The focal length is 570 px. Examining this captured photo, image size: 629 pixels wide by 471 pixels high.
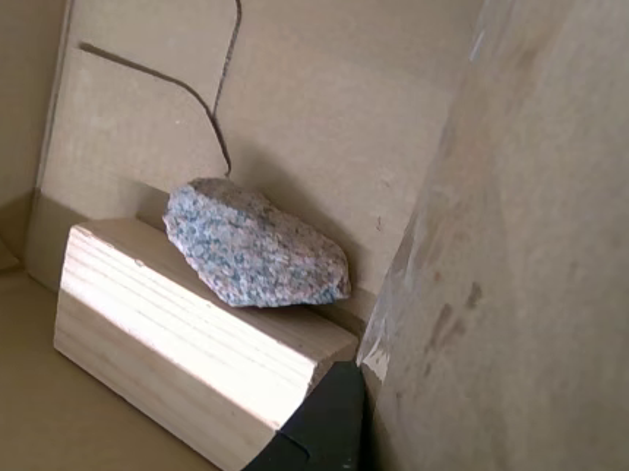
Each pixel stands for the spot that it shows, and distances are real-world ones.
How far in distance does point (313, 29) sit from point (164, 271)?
4.20 inches

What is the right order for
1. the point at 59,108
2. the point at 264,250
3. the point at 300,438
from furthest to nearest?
the point at 59,108
the point at 264,250
the point at 300,438

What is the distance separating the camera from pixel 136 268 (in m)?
0.219

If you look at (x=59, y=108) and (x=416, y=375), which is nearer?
(x=416, y=375)

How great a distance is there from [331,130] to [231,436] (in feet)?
0.391

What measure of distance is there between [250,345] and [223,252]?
1.33 inches

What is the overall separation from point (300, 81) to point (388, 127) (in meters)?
0.041

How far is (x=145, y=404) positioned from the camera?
22.4 centimetres

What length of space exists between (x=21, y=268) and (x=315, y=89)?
0.193m

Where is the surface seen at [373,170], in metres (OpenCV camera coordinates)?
(0.022, -0.024, 0.210)

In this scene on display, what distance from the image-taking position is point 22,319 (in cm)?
26.8

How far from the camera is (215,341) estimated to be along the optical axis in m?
0.202

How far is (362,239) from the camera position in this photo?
213 millimetres

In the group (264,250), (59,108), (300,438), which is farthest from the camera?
(59,108)

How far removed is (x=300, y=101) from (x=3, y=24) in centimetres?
14.0

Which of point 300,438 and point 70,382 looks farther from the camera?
point 70,382

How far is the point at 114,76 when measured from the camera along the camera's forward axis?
26.9 centimetres

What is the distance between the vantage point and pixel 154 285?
21.6 centimetres

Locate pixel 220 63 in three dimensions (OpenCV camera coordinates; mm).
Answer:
(-38, -71, 241)

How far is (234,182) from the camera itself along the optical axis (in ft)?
0.786

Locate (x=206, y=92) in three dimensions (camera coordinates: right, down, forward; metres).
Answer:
(-0.045, -0.060, 0.245)

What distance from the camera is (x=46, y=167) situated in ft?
0.966

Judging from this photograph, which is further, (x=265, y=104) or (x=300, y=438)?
(x=265, y=104)
